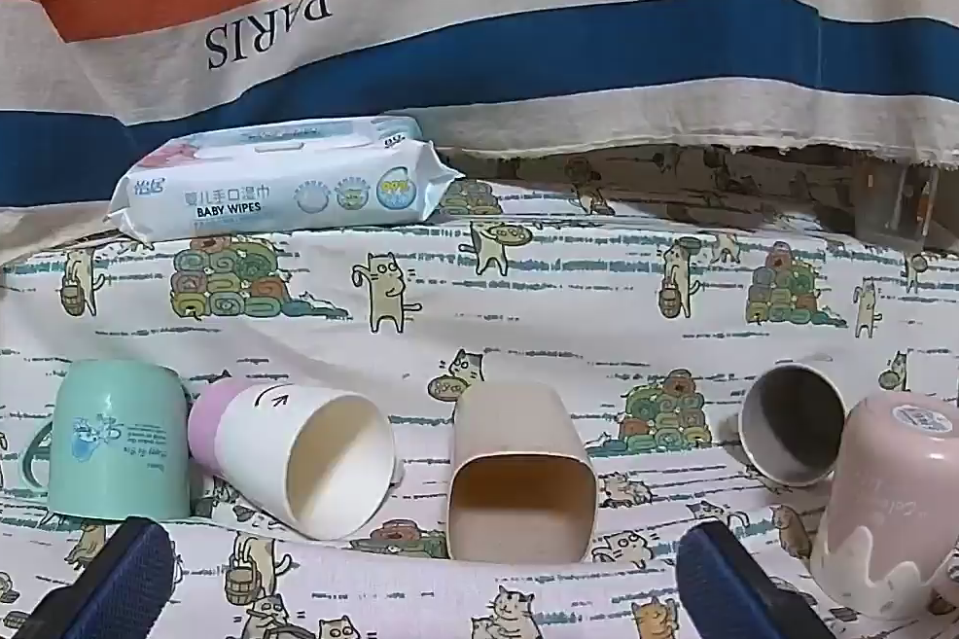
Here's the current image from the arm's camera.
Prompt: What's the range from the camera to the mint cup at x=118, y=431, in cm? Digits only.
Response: 29.2

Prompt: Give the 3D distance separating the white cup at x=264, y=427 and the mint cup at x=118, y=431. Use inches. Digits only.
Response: 3.4

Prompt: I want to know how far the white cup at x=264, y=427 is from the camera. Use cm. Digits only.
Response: 28.7

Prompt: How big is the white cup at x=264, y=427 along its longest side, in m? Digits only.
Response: 0.122

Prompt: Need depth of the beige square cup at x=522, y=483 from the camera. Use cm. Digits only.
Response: 29.5

